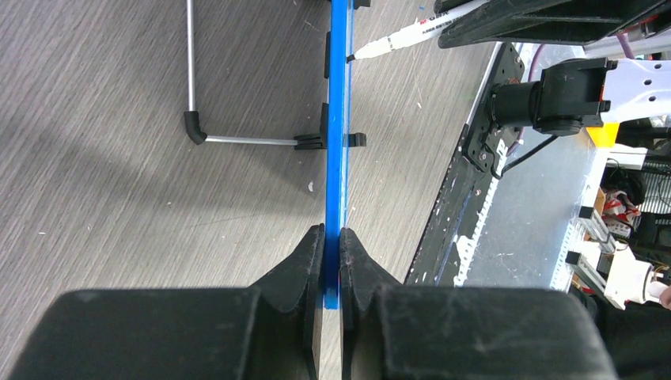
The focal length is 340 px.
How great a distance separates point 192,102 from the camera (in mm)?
267

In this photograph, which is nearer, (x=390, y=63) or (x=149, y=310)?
(x=149, y=310)

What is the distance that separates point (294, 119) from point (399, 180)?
0.527 feet

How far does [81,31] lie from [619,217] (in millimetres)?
3944

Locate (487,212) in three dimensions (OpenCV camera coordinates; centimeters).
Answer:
(24.6, 3.3, 54.9)

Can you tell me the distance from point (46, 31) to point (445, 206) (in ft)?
1.465

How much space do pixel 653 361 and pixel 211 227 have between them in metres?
1.338

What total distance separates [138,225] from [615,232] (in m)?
3.694

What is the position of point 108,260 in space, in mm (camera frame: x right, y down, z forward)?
(-165, 49, 246)

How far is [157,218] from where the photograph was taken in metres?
0.263

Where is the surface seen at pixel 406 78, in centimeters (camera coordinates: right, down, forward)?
(8.5, -13.6, 40.8)

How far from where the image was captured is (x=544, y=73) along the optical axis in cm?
45.2

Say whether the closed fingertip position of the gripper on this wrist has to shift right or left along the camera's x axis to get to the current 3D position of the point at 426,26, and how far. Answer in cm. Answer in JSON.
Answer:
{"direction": "right", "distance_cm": 5.1}

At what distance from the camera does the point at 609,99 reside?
389 mm

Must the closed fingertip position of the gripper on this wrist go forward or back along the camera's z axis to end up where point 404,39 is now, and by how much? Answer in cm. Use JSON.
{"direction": "forward", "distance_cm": 3.8}

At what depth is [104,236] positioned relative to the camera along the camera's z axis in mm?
243

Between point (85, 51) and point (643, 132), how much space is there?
126.92 inches

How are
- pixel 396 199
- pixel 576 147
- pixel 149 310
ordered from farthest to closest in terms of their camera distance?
pixel 576 147, pixel 396 199, pixel 149 310

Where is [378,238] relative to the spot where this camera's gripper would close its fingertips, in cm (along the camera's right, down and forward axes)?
(5.4, 3.8, 26.0)

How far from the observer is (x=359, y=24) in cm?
35.8

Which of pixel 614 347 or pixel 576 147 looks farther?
pixel 614 347

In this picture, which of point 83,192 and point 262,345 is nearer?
point 262,345

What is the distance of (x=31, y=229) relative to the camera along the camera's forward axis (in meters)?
0.218

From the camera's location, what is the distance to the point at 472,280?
1.788ft

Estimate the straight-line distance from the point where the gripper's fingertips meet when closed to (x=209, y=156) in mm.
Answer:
172

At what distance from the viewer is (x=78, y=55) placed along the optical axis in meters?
0.223

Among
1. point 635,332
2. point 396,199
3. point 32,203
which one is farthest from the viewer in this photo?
point 635,332
